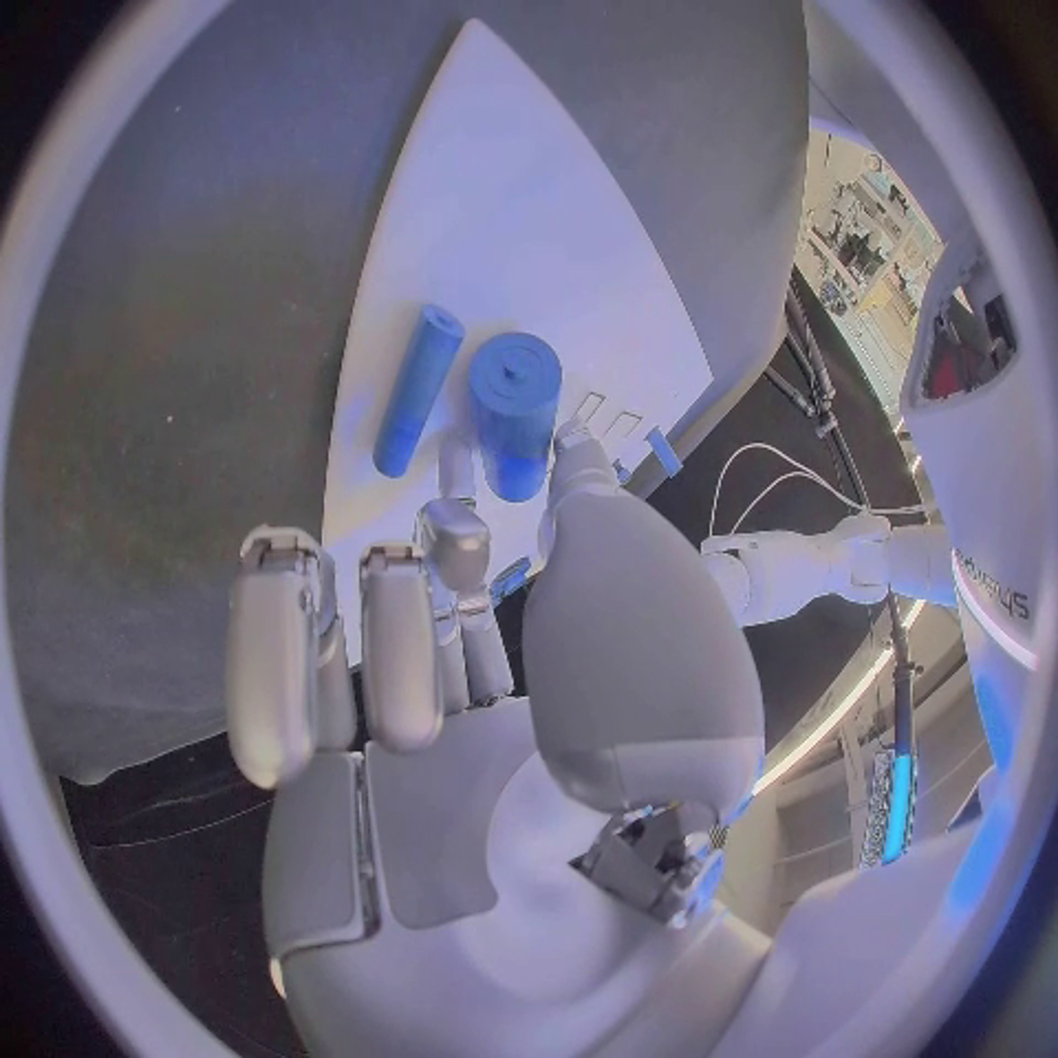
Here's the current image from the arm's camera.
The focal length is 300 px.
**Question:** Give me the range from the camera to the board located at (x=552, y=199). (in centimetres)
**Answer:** 6.9

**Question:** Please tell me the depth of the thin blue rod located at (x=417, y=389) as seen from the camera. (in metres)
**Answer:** 0.081

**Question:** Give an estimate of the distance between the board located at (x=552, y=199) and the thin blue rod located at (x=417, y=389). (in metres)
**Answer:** 0.063

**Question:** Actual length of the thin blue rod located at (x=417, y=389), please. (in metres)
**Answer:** 0.048

